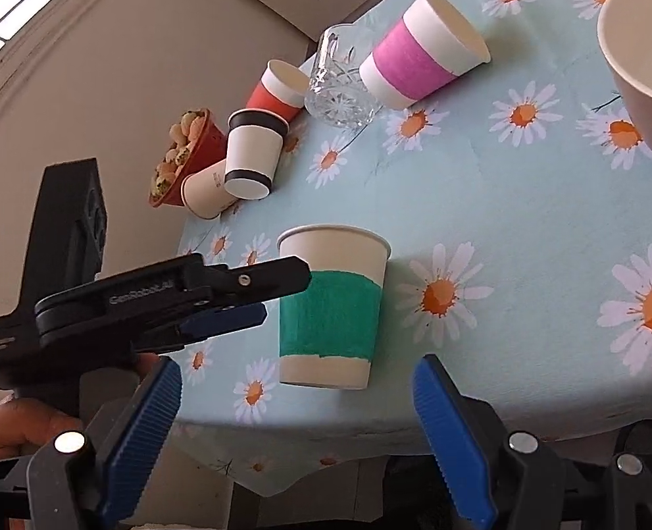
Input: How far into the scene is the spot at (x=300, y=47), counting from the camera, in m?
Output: 1.588 meters
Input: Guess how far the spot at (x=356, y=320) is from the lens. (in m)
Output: 0.231 meters
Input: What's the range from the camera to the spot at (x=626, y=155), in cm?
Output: 16.7 centimeters
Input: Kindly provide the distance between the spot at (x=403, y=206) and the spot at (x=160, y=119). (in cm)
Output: 93.7 centimeters
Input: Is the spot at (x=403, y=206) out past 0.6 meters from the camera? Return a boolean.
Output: false
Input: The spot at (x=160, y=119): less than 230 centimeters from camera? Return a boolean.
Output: true
